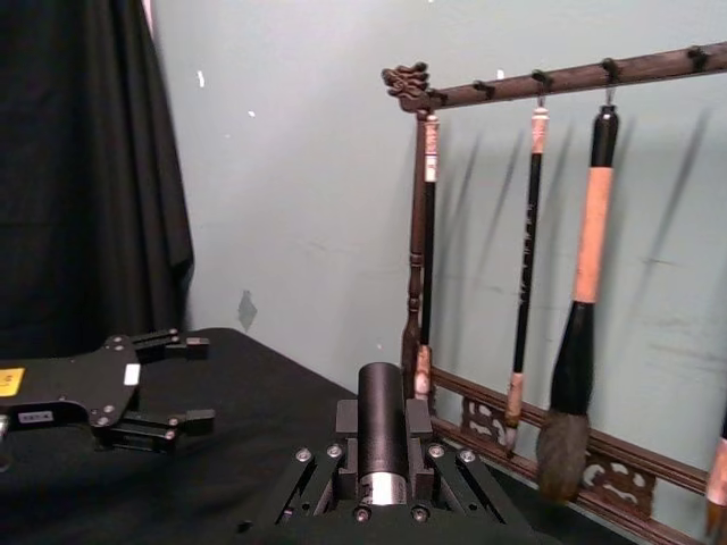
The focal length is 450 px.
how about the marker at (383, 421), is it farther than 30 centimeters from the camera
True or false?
False.

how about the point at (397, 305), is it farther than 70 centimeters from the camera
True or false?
False.

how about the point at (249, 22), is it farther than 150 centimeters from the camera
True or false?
False.

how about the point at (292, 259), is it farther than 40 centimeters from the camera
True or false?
True.

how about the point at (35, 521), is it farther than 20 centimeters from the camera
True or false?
True.

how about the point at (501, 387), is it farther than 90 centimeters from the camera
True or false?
False.

